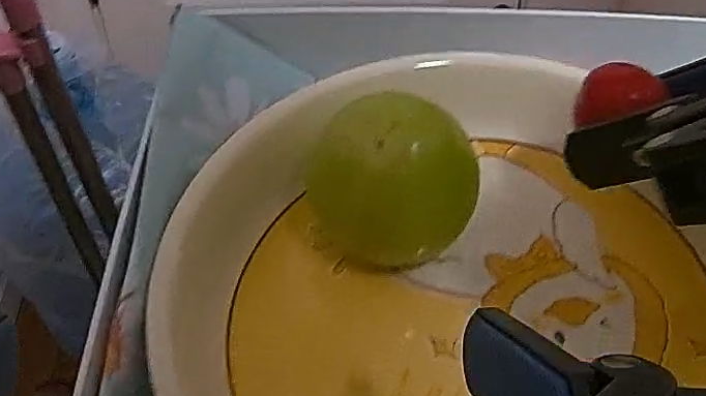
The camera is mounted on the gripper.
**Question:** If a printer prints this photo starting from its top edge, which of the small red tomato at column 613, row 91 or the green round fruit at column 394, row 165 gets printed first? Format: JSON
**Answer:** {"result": "the small red tomato"}

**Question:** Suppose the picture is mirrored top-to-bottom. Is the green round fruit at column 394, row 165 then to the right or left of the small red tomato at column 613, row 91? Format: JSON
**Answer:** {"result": "left"}

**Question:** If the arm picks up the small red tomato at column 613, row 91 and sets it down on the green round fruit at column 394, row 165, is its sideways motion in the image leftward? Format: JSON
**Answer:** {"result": "yes"}

